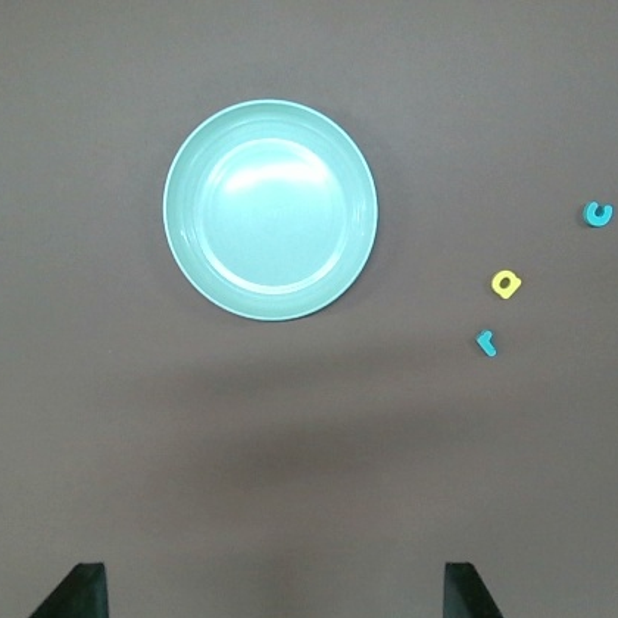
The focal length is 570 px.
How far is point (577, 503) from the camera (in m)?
0.62
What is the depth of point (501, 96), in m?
0.53
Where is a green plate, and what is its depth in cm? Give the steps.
Position in the image: (271, 199)
Endpoints: (270, 100), (270, 320)
Size in pixels = 320 - 100 = 220 px
Real size ~ 19.7 cm
Distance = focal length * real size / size in pixels = 570 * 19.7 / 220 = 51.0 cm
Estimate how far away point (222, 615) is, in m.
0.64
